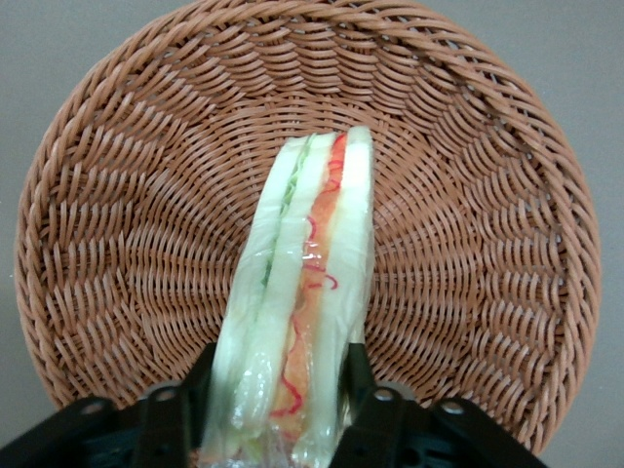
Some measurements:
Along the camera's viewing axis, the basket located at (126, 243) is 233 millimetres out.
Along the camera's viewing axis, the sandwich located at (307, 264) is 152 millimetres out.
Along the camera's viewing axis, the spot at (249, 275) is 153 millimetres out.
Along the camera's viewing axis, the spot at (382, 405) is 109 millimetres out.
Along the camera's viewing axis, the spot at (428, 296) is 225 millimetres out.
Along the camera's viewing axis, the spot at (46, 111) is 240 millimetres out.
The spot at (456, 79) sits 171 millimetres from the camera.
